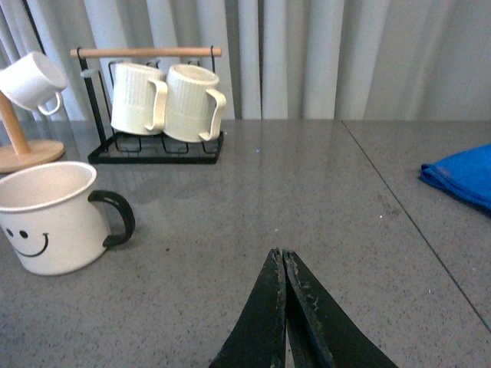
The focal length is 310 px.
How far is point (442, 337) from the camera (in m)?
0.245
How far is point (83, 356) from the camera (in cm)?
23.5
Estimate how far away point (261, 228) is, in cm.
37.1
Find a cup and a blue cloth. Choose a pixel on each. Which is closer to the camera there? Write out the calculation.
Cup: at (54, 216), depth: about 27.1 cm
Blue cloth: at (460, 177), depth: about 43.3 cm
Compare the depths: 27.1 < 43.3
Closer to the camera: cup
